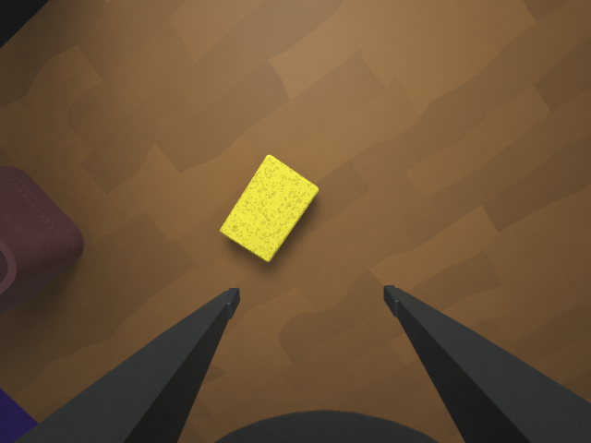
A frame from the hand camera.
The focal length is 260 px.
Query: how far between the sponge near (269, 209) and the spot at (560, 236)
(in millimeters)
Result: About 331mm.
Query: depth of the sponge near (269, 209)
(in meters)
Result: About 0.263m.
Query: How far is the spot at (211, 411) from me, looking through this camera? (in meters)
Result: About 0.353m.
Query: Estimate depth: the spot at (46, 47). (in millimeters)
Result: About 267mm.
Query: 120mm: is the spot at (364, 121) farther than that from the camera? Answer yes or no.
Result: Yes.
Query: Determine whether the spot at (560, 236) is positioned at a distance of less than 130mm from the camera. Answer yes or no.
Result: No.
